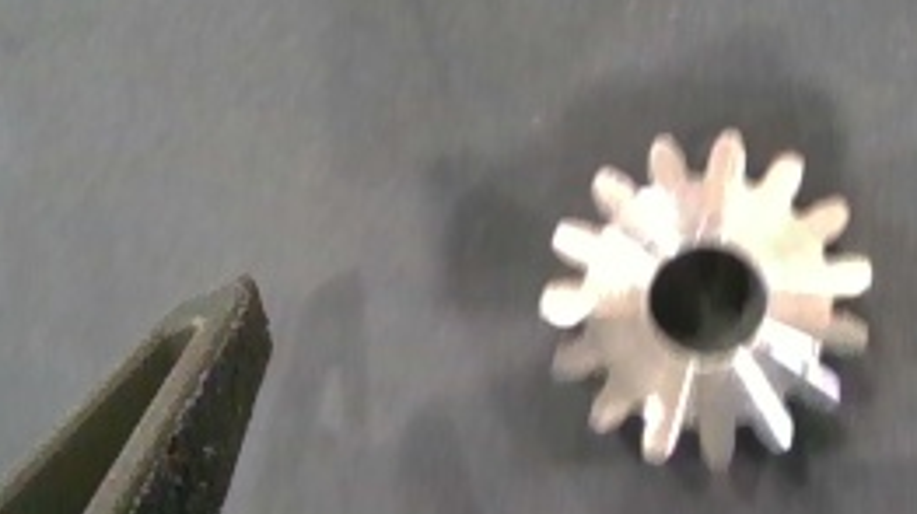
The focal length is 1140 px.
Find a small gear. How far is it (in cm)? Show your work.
Pixel: (712, 295)
Edges: (696, 430), (714, 141)
Apparent size = sqrt((714 - 696)**2 + (430 - 141)**2) = 290 px
Physical size ~ 3.8 cm
Distance = focal length * physical size / apparent size = 1140 * 3.8 / 290 = 14.9 cm
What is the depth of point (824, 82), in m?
0.165
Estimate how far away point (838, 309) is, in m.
0.170
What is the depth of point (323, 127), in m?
0.166
